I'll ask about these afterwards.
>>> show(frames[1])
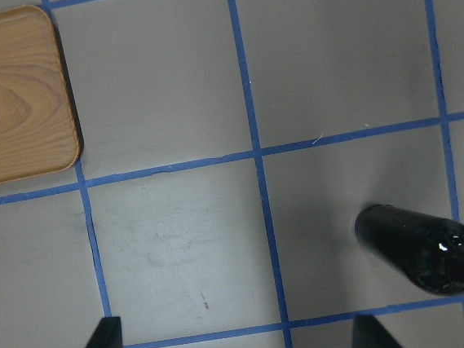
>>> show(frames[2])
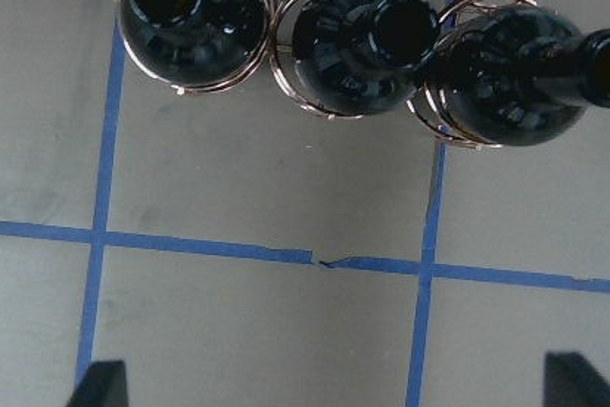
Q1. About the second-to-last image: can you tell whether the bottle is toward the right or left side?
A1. right

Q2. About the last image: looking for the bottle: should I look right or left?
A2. right

